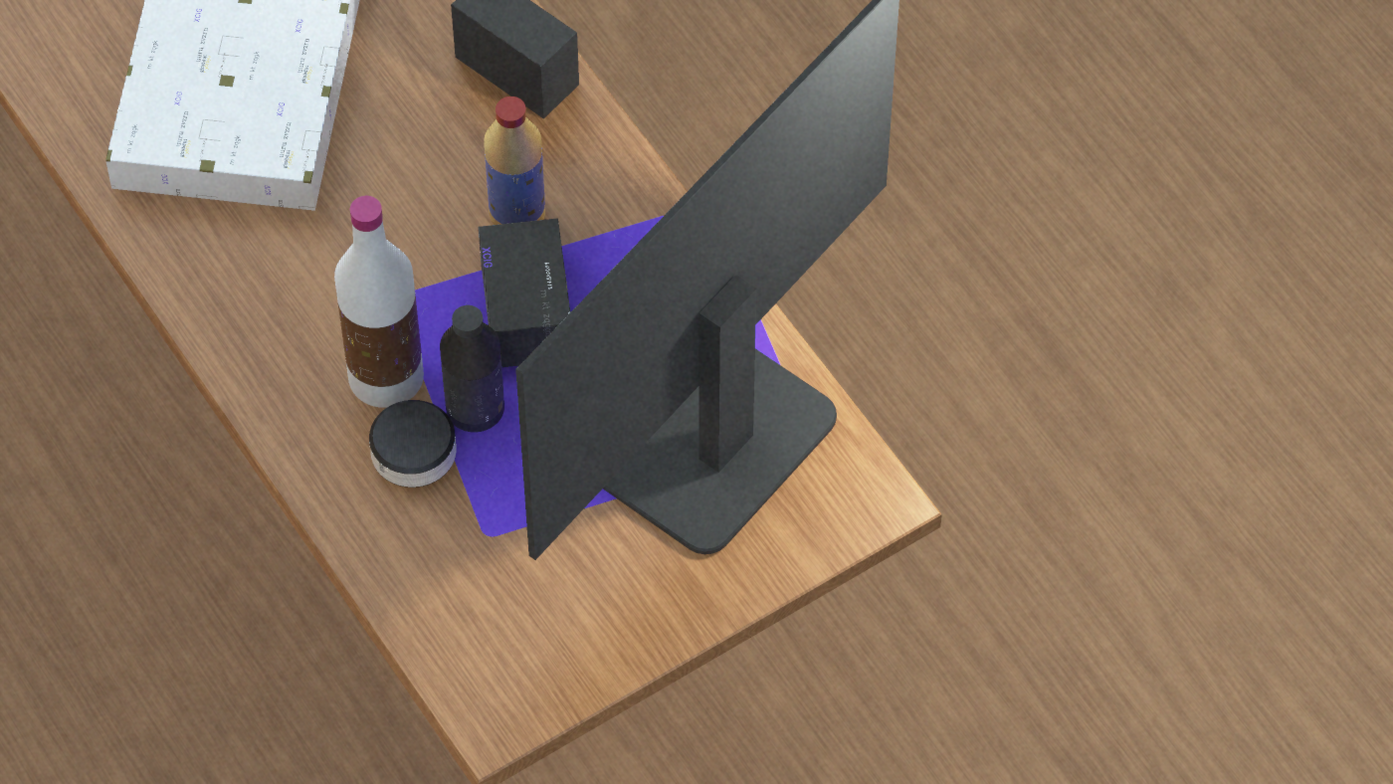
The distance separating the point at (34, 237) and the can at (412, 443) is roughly 1.17 m.
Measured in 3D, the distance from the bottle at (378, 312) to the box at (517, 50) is 0.40 m.
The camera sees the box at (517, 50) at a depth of 4.28 m.
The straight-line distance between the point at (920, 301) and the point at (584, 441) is 1.29 m.
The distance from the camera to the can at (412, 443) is 4.11 m.
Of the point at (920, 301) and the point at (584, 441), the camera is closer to the point at (584, 441).
